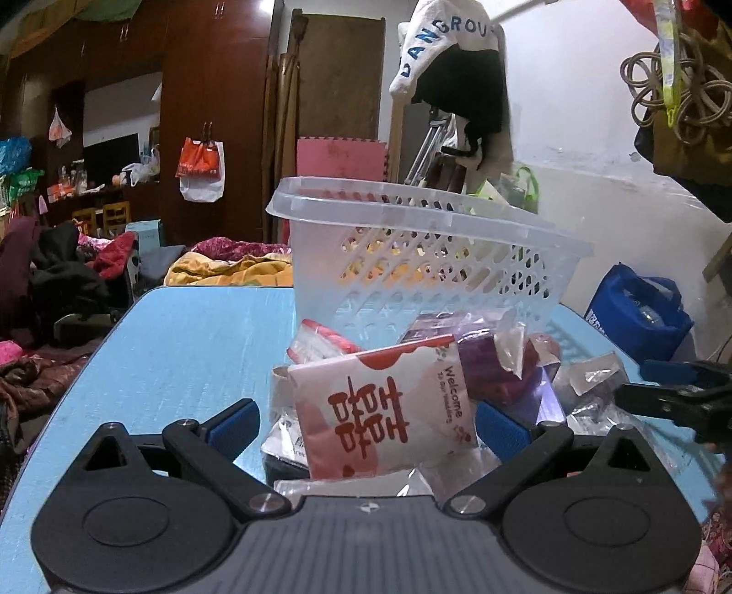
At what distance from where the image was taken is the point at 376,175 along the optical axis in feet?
8.66

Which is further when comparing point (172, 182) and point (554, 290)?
point (172, 182)

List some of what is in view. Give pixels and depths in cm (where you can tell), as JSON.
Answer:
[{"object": "blue bag", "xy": [641, 311], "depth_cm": 58.9}, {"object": "blue table", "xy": [183, 347], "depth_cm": 26.3}, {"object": "clear perforated basket", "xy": [421, 261]}]

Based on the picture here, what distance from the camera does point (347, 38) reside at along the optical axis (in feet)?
6.79

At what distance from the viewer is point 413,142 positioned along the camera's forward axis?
2.47m

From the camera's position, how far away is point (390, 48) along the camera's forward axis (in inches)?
84.64

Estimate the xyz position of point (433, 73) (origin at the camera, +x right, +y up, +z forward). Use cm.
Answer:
(24.9, 93.1, 98.8)

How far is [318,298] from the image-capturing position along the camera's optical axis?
24.8 centimetres

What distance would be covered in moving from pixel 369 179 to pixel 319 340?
8.992 feet

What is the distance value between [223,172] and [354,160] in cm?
106.8

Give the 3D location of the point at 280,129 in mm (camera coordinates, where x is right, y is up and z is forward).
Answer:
(-648, 1488, 2227)

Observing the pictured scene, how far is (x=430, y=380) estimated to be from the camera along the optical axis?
13.8cm

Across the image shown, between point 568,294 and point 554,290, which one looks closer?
point 554,290

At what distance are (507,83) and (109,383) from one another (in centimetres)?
155.8

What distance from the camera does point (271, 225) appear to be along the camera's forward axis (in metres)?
2.42

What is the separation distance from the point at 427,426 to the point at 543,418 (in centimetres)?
8.2

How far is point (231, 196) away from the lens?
6.988ft
